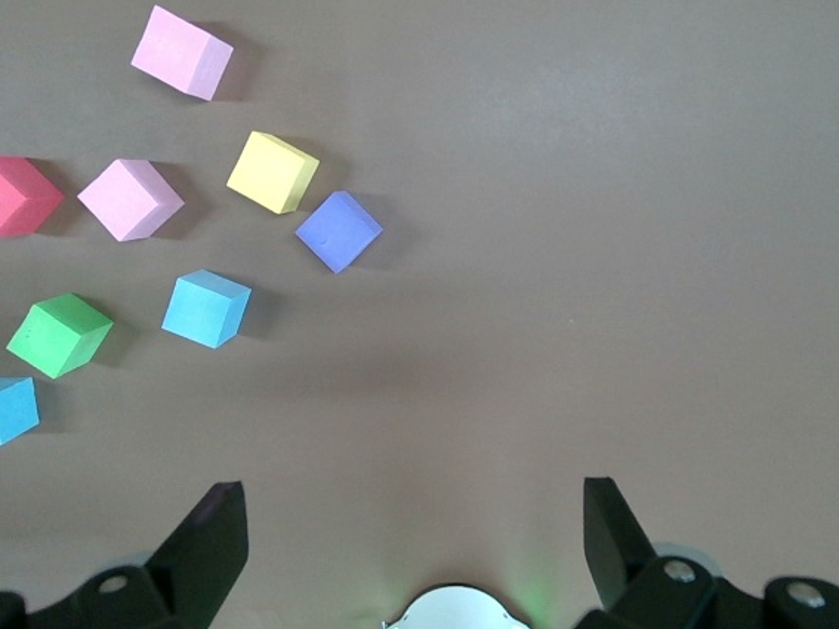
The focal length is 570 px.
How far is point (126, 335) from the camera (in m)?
0.669
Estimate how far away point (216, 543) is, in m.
0.130
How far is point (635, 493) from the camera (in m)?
0.690
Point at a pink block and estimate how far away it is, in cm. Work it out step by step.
Position in the image: (181, 55)
Edges: (167, 82), (196, 27)
Size in pixels = √((196 - 167)² + (82 - 27)²) = 62 px
Physical size ≈ 6.1 cm
Depth = focal length · physical size / size in pixels = 570 · 6.1 / 62 = 56.1 cm
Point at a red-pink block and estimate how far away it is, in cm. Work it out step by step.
Position in the image: (17, 197)
Edges: (19, 157), (19, 234)
Size in pixels = 234 - 157 = 77 px
Physical size ≈ 8.4 cm
Depth = focal length · physical size / size in pixels = 570 · 8.4 / 77 = 62.2 cm
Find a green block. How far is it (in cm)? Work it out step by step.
Position in the image: (59, 336)
Edges: (38, 368), (82, 301)
Size in pixels = √((82 - 38)² + (368 - 301)²) = 80 px
Physical size ≈ 8.3 cm
Depth = focal length · physical size / size in pixels = 570 · 8.3 / 80 = 59.1 cm
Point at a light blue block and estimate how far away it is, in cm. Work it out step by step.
Position in the image: (207, 301)
Edges: (172, 296), (241, 320)
Size in pixels = √((241 - 172)² + (320 - 296)²) = 73 px
Physical size ≈ 7.6 cm
Depth = focal length · physical size / size in pixels = 570 · 7.6 / 73 = 59.3 cm
